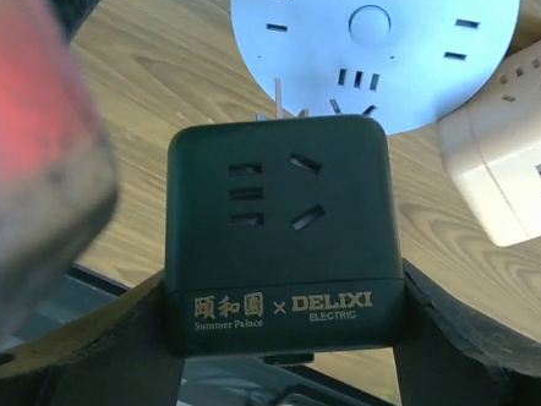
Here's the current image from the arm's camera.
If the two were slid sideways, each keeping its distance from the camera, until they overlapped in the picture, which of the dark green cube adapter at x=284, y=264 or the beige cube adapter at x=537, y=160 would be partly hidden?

the beige cube adapter

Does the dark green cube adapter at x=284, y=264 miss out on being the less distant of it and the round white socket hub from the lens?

no

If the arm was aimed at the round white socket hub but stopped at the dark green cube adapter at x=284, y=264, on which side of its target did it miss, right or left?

left

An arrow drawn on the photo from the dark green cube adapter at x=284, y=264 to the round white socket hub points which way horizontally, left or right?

right

